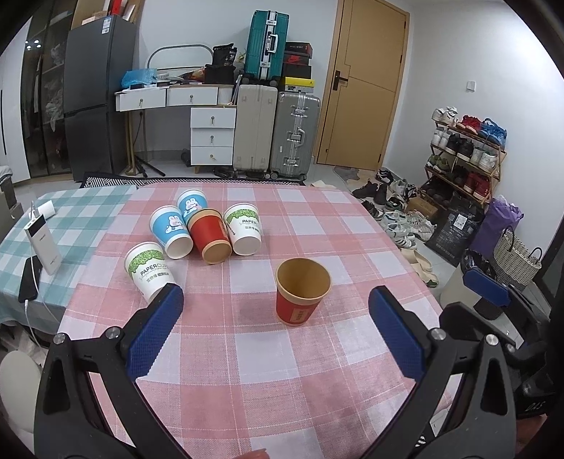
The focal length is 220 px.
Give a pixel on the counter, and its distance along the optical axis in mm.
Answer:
[317,374], 253 mm

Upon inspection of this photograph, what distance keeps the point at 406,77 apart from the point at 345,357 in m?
3.094

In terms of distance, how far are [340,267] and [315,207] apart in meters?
0.233

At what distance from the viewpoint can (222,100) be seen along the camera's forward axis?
4.808 feet

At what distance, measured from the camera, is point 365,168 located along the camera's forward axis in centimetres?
267.2

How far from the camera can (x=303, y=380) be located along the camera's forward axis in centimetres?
24.4

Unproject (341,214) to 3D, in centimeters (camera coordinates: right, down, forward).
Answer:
(16.9, -4.3, 61.8)

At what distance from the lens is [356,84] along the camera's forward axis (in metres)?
1.995

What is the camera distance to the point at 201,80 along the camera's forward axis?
141.7cm

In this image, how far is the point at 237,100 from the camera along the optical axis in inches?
57.77

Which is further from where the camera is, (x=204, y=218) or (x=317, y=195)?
(x=317, y=195)

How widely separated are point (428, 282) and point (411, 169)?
1701 mm

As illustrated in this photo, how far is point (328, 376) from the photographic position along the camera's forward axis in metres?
0.252

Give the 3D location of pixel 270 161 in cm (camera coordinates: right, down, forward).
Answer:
(-9.6, -58.2, 184.0)

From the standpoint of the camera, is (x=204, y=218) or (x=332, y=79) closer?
(x=204, y=218)

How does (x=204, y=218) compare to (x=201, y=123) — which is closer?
(x=204, y=218)

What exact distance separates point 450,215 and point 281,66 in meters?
1.721

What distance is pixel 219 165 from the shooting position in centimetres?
176.6
